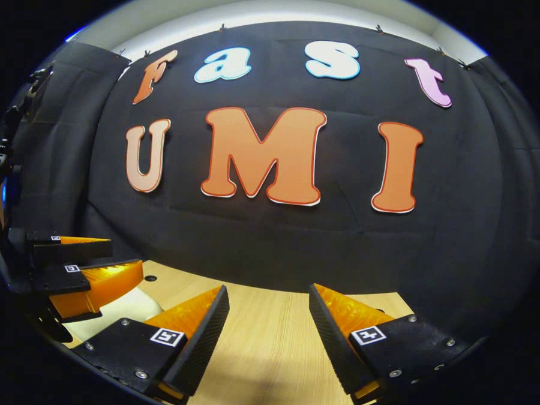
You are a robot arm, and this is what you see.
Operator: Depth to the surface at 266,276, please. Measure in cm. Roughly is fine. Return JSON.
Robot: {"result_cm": 61}
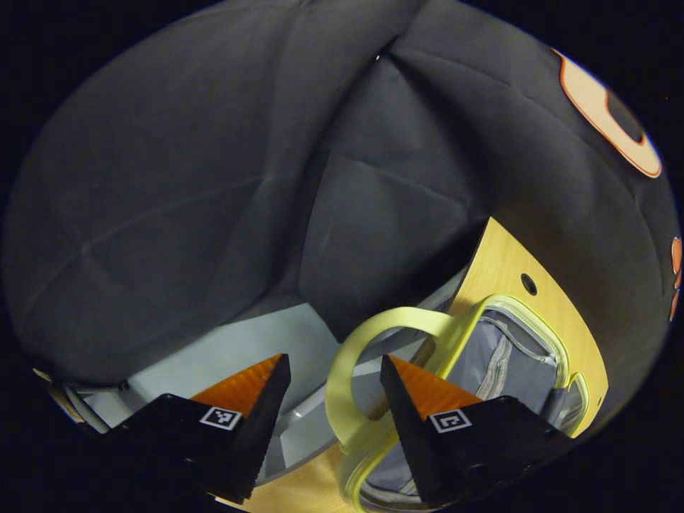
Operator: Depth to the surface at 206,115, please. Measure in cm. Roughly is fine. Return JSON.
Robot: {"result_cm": 22}
